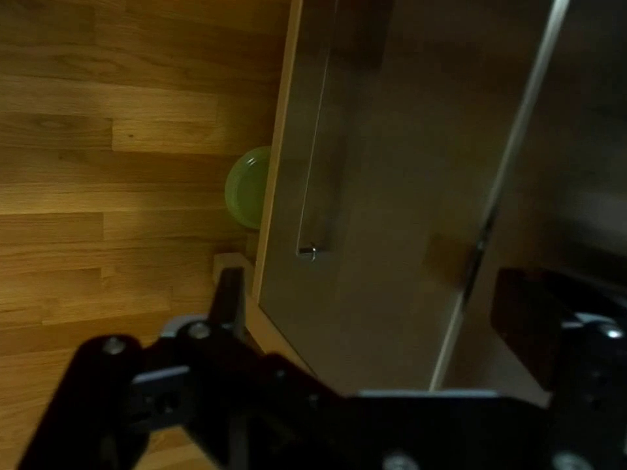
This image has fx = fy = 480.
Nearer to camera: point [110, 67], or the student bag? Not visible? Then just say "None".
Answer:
None
Locate the round green dish with one point. Not visible? Then just say "None".
Answer:
[245, 190]
Judge whether the pale metallic strip at [513, 151] lies more than 17 cm away from the camera. Reply YES or NO. Not visible? Then just say "None".
Answer:
YES
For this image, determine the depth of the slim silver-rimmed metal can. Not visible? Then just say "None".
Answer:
None
